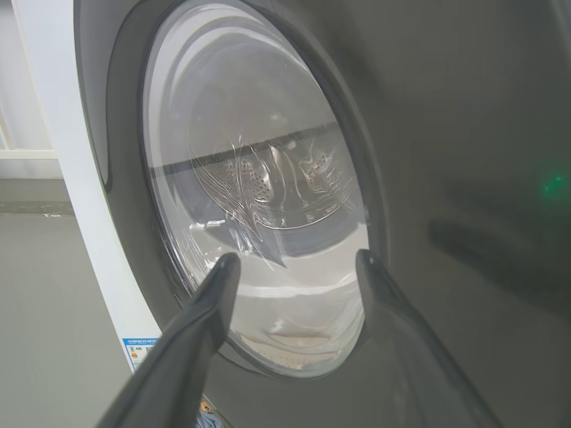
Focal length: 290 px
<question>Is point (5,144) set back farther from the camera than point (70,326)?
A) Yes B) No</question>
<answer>A</answer>
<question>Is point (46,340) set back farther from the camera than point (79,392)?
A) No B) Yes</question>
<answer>B</answer>
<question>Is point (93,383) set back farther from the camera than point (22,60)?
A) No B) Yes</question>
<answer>A</answer>
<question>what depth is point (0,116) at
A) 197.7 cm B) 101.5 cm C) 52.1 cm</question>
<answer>B</answer>
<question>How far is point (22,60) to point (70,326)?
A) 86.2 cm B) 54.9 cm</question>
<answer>A</answer>
